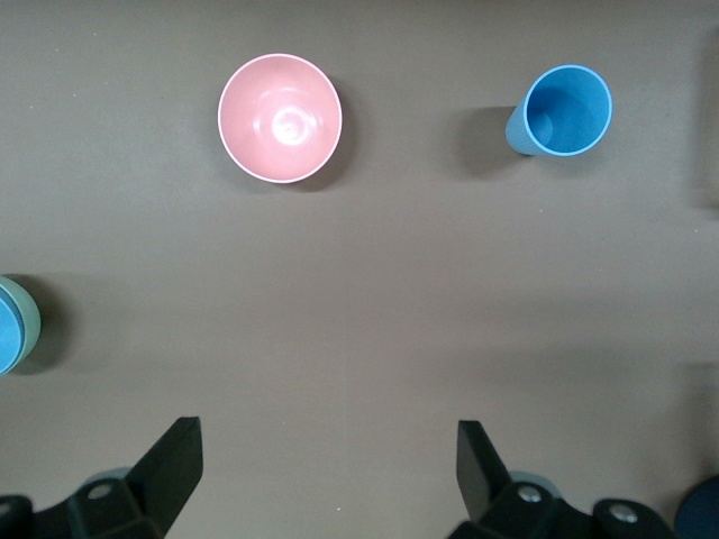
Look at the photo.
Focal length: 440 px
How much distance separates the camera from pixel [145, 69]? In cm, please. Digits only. 51.8
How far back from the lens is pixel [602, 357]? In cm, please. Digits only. 54.3
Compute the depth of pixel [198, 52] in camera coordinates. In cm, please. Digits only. 51.3
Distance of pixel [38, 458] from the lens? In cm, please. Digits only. 59.5
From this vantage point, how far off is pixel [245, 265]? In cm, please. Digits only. 54.6
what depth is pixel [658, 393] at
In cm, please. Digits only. 54.6
